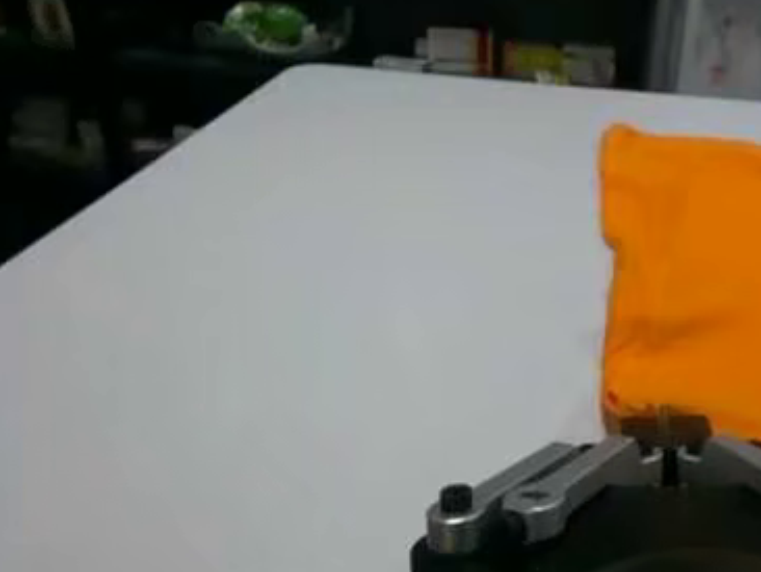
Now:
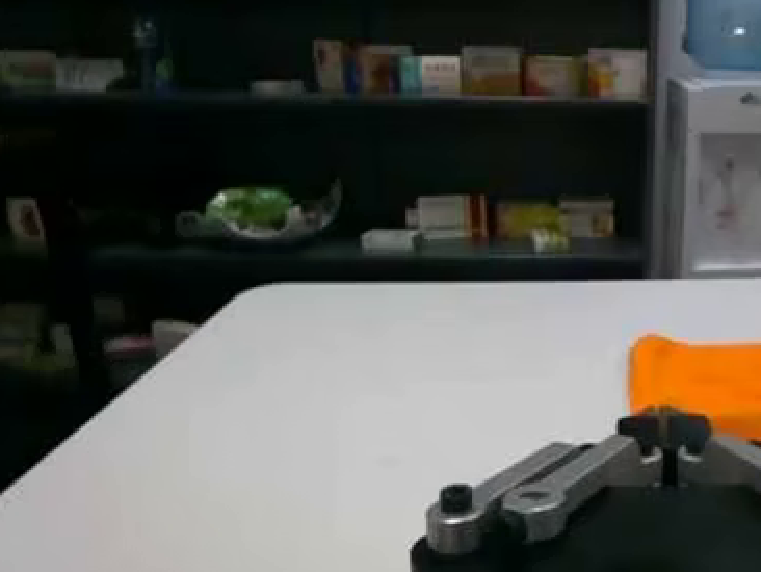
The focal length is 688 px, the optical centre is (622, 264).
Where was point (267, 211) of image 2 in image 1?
[283, 27]
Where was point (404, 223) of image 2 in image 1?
[413, 52]
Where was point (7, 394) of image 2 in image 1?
[41, 182]
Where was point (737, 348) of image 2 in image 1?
[683, 139]
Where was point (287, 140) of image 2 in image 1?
out of view
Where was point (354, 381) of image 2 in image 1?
[385, 133]
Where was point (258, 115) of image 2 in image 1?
out of view
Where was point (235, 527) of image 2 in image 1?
[310, 201]
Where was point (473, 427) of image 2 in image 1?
[475, 167]
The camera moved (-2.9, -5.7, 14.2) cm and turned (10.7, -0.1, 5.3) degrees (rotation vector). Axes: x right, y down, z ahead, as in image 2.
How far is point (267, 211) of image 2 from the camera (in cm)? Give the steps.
Same point in image 1: (283, 27)
Lens distortion: small
Corrected for the turn = (283, 27) rotated by (-10.7, 0.1, -5.3) degrees = (284, 194)
Shift in x = 284 - 267 = 17 px
Pixels from centre = 284 - 622 = -338 px
Depth = (focal length * move right - pixels from centre * move ahead) / shift = (688 * (-2.9) - (-338) * 14.2) / 17 = (-1995.2 - (-4799.6)) / 17 = 2804.4 / 17 = 165.0 cm
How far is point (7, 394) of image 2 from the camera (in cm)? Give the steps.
Same point in image 1: (41, 182)
Lens distortion: too large to triangulate
Depth by eye ~ 176.8 cm
